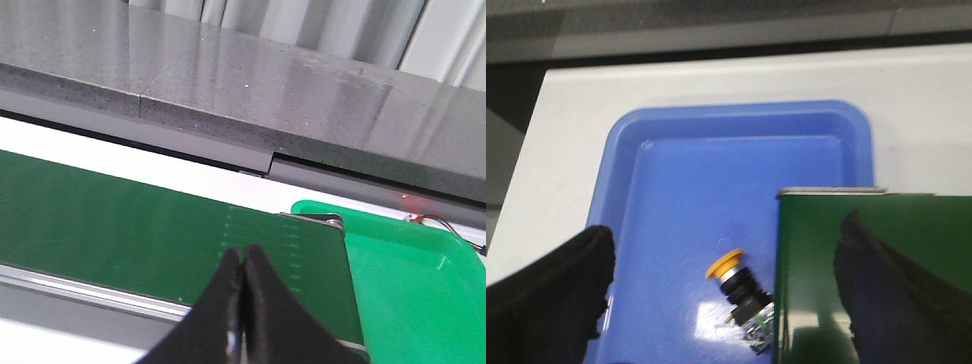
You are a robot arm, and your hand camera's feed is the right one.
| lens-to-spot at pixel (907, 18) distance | 36.6 centimeters |
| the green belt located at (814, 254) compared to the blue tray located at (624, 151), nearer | the green belt |
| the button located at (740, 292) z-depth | 29.3 centimeters |
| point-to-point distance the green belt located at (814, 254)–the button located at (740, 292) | 7.1 centimeters |
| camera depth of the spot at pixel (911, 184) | 32.2 centimeters |
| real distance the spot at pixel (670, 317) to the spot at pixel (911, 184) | 23.5 centimeters |
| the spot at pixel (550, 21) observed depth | 39.6 centimeters |
